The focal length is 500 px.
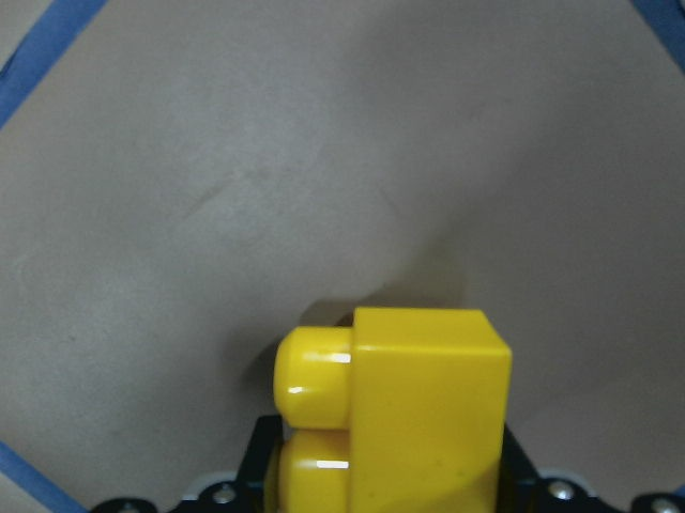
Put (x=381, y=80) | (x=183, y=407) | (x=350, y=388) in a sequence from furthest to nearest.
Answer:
1. (x=183, y=407)
2. (x=381, y=80)
3. (x=350, y=388)

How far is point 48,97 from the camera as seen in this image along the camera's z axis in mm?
145

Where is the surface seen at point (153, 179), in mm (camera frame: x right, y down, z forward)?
(-58, -24, 151)

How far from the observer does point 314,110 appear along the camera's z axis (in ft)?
0.476

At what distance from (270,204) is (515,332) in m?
0.089

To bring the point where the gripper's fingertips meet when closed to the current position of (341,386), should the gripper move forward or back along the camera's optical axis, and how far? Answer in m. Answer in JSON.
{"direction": "back", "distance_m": 0.036}

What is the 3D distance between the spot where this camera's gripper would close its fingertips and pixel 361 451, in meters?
0.040

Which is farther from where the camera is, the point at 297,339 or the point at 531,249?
the point at 531,249

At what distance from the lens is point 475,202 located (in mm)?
152

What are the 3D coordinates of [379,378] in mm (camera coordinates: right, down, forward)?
(8, 29, 118)

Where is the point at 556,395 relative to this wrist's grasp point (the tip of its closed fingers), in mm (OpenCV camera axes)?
(59, -11, 9)

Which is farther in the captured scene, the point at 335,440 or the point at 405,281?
the point at 405,281

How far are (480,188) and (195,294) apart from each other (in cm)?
9.6

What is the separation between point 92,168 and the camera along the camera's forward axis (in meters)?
0.151

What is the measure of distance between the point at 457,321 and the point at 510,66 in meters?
0.074

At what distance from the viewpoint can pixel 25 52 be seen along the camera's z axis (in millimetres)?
142

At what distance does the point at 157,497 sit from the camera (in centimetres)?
18.3

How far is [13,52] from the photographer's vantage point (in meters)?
0.142

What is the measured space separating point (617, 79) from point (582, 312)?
0.235ft

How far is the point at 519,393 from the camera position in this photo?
16.9 cm

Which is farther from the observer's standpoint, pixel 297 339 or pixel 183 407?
pixel 183 407

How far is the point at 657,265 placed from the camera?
156 millimetres

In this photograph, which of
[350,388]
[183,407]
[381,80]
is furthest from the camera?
[183,407]

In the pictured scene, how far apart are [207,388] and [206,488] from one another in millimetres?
63

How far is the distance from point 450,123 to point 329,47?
0.041 m

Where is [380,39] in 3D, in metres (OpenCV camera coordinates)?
(0.010, -0.062, 0.140)

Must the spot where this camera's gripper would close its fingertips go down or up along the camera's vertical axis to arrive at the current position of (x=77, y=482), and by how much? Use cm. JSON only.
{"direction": "down", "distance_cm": 2.5}
